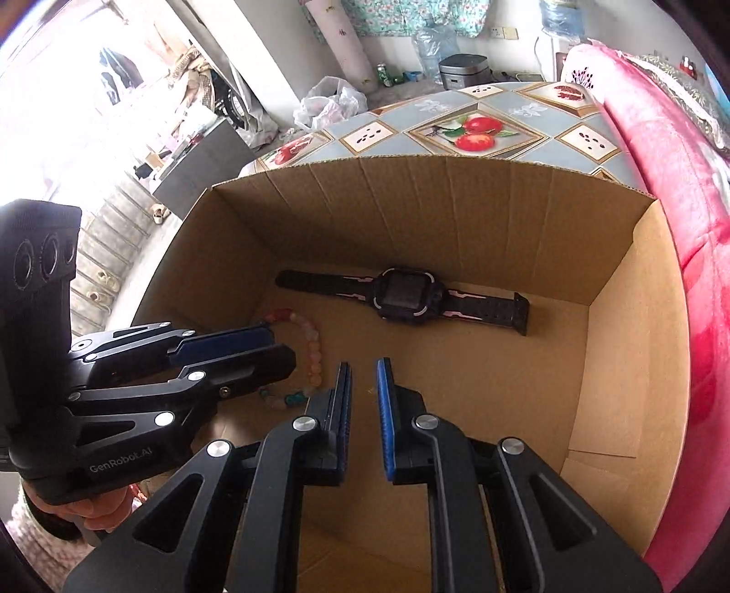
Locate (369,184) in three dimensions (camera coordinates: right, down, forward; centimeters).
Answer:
(0.5, -6.7, 15.1)

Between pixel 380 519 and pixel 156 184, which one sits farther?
pixel 156 184

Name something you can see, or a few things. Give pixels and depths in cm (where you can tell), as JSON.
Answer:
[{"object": "fruit-patterned cloth", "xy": [475, 132], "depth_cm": 27.7}, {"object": "black watch", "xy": [406, 301], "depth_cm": 19.7}, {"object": "pink bed", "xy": [662, 151]}, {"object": "open cardboard box", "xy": [630, 329]}, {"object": "coloured bead bracelet", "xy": [313, 351]}]

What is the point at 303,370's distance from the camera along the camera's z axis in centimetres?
21.9

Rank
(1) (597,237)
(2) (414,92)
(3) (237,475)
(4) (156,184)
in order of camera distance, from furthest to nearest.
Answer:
(2) (414,92)
(4) (156,184)
(1) (597,237)
(3) (237,475)

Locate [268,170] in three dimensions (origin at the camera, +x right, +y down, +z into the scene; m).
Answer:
(-0.063, -0.089, 0.169)

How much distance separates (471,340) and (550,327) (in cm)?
6.0

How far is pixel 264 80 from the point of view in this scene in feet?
3.983

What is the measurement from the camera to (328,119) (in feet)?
4.166

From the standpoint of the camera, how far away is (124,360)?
0.352 feet

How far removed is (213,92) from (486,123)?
6.008 ft

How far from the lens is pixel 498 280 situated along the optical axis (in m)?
0.179

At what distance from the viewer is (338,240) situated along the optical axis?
21.4 cm

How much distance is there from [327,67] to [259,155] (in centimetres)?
76.4

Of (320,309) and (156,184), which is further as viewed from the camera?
(156,184)

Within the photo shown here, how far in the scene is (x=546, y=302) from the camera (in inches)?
6.69

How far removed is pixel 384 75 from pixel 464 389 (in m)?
1.961

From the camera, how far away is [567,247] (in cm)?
12.2
